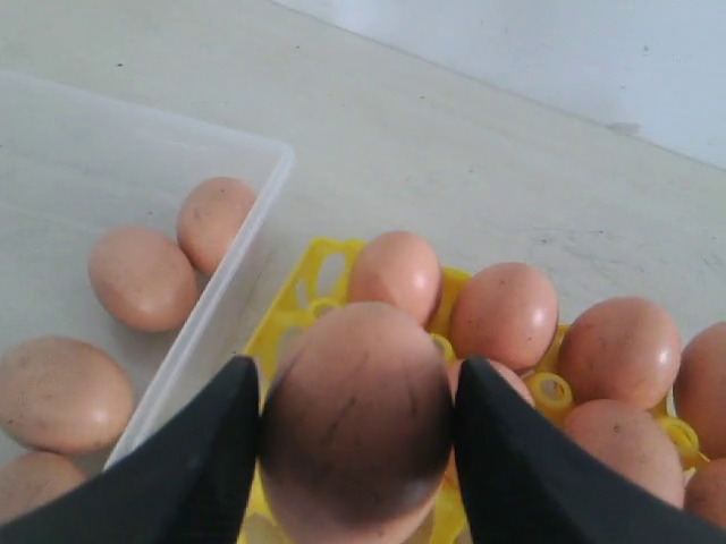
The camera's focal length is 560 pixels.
Between pixel (562, 456) and pixel (419, 219), the one that comes first in depth is pixel (562, 456).
The brown egg near (353, 448) sits 9.8 centimeters from the camera.
Pixel (416, 302) lies at roughly 22.4 centimeters from the camera.
